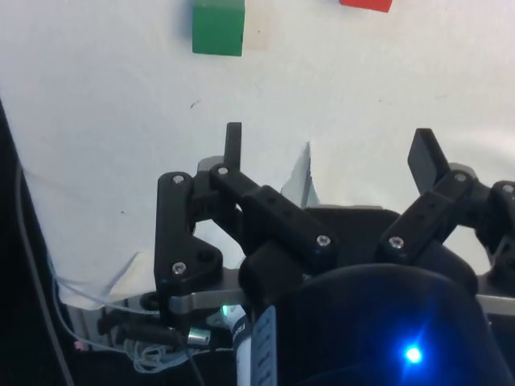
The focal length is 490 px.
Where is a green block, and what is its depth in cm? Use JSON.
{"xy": [219, 19], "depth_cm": 47.1}
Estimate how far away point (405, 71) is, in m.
0.576
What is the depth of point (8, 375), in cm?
96.8
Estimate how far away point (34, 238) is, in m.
0.734
